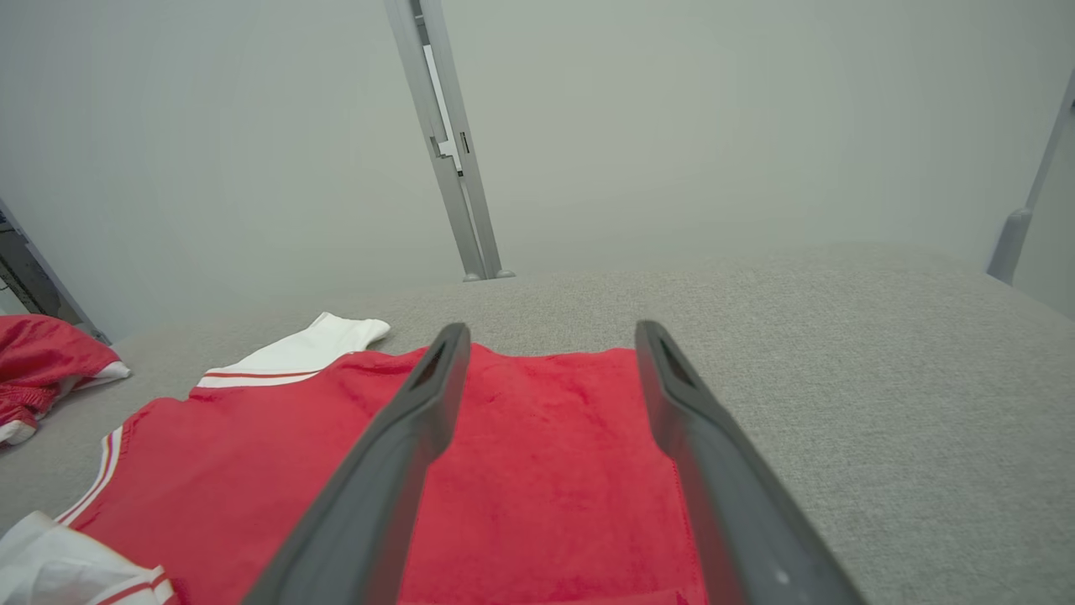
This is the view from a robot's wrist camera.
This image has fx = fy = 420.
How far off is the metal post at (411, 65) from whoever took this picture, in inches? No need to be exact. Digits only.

26

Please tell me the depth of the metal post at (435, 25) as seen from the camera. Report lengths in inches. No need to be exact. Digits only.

25

